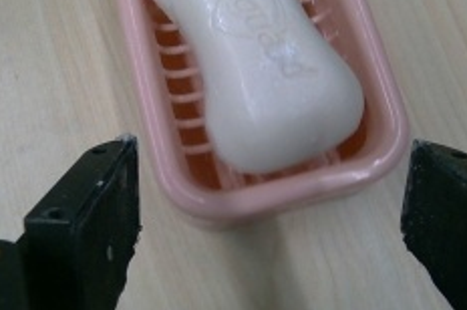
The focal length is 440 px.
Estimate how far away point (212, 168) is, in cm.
14.7
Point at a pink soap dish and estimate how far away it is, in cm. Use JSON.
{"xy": [228, 198], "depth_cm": 13.8}
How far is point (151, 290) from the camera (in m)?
0.158
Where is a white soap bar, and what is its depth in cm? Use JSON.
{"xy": [280, 85], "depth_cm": 13.2}
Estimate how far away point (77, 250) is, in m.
0.067
